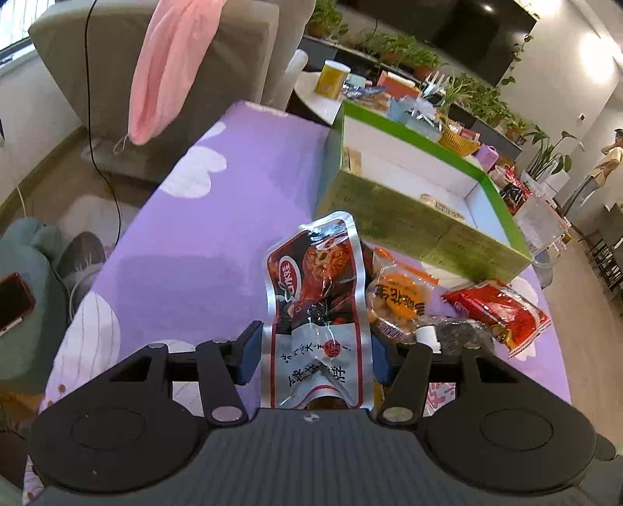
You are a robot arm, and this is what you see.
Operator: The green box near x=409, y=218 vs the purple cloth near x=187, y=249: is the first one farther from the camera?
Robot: Yep
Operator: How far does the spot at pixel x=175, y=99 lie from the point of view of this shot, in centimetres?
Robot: Approximately 37.7 centimeters
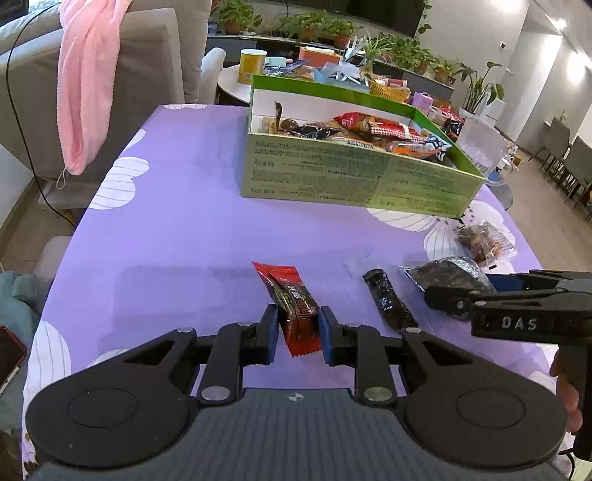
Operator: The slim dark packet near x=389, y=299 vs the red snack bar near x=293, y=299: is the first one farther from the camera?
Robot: Yep
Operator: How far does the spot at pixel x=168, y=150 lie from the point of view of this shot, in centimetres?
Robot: Approximately 29.3 centimeters
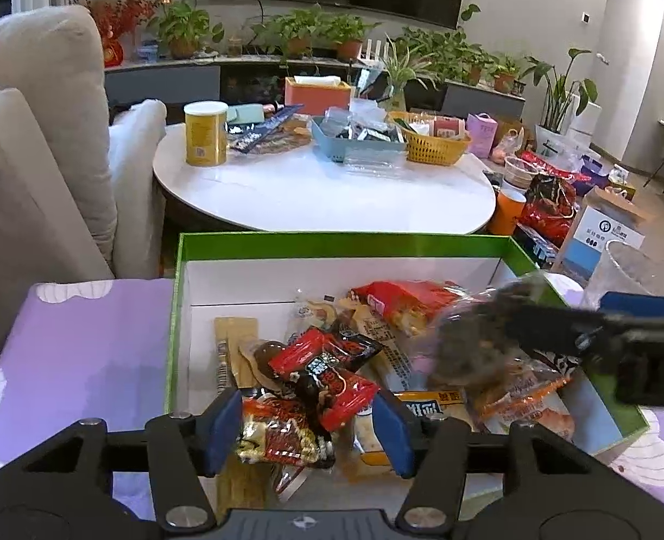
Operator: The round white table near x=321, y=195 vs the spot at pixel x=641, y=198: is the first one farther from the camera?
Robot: Nope
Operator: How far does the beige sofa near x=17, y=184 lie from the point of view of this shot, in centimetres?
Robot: Approximately 25.7 centimeters
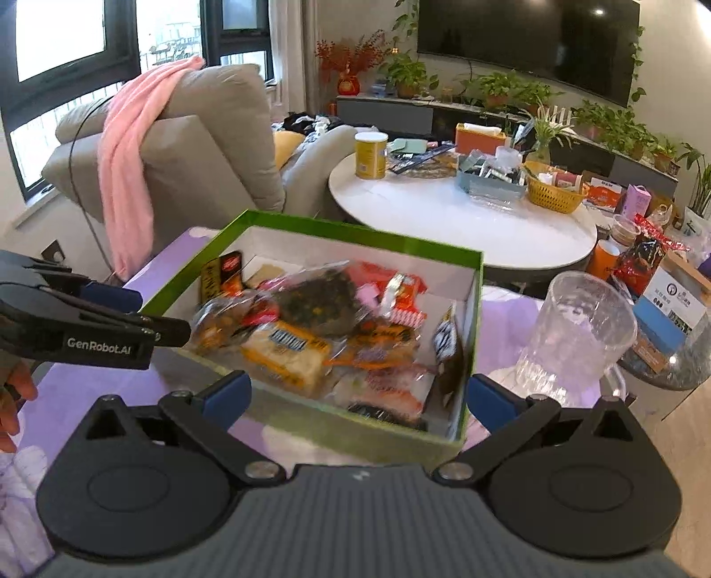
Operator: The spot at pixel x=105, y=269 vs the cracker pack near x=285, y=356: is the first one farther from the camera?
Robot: Yep
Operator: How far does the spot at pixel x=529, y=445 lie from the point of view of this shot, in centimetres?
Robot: Approximately 6.5 centimeters
